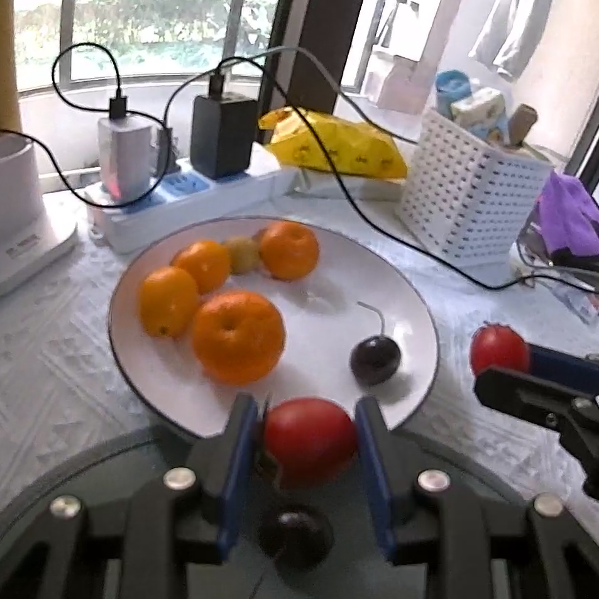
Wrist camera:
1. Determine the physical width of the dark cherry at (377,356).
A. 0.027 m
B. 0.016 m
A
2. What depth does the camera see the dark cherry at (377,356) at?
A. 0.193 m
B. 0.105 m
A
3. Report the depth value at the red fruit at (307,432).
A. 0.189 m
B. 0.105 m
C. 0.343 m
B
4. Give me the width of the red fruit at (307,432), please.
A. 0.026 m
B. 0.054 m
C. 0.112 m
A
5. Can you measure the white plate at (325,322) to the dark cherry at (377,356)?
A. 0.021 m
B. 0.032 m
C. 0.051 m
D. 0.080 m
C
